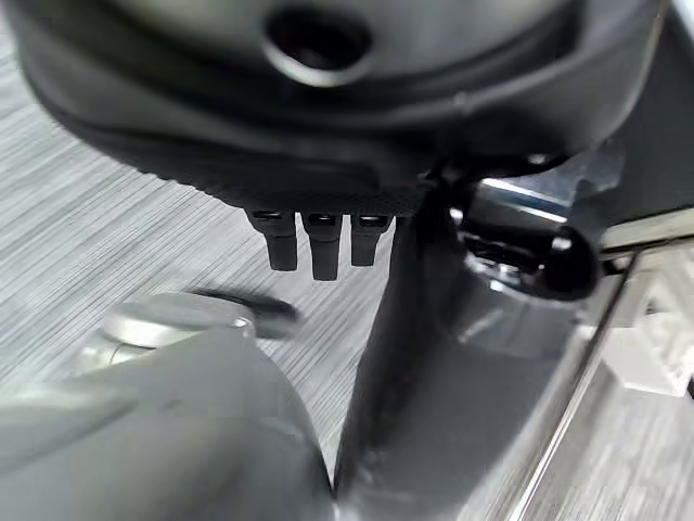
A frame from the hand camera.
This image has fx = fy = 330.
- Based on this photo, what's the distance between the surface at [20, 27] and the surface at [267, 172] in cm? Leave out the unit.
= 4.0
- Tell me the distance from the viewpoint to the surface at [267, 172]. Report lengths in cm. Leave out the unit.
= 6.7
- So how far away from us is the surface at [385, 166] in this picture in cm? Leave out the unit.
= 6.5
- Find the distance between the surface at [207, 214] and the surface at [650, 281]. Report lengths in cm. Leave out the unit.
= 105.4
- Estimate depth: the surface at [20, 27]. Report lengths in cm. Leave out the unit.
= 4.4
